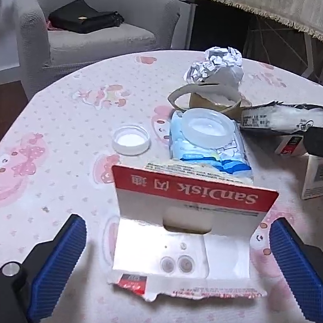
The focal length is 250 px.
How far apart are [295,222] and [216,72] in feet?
0.524

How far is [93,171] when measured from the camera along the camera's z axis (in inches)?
6.93

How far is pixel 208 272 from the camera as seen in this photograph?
127 mm

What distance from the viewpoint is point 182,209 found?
12.3 cm

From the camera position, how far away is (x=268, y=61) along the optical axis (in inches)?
57.56

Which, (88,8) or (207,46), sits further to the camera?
(207,46)

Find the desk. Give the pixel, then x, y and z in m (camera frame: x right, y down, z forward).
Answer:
(55, 140), at (-0.089, -0.017, 0.197)

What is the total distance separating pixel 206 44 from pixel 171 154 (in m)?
1.539

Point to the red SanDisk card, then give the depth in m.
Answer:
[192, 222], 0.131 m

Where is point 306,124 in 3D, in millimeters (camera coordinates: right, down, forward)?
(102, -25, 156)

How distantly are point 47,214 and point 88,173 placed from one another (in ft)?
0.143

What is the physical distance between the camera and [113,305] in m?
0.109

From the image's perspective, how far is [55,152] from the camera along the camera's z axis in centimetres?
18.7

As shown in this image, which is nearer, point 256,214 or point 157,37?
point 256,214

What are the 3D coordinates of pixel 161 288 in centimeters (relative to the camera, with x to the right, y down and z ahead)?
(-0.1, 5.8, 10.4)

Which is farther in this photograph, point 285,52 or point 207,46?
point 207,46

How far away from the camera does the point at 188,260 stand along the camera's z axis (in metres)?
0.130

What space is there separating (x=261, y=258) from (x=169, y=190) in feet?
0.244

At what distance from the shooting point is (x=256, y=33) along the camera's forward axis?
1498 millimetres
